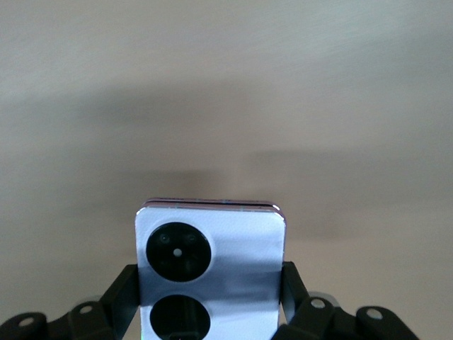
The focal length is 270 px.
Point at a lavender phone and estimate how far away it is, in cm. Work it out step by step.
Position in the image: (209, 255)
Endpoints: (139, 269), (280, 269)
Apparent size = 280 − 139 = 141 px
True size ≈ 6.9 cm
Depth = focal length × true size / apparent size = 270 × 6.9 / 141 = 13.2 cm
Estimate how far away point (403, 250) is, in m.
0.258
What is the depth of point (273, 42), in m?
0.199
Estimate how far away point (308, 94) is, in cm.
21.1
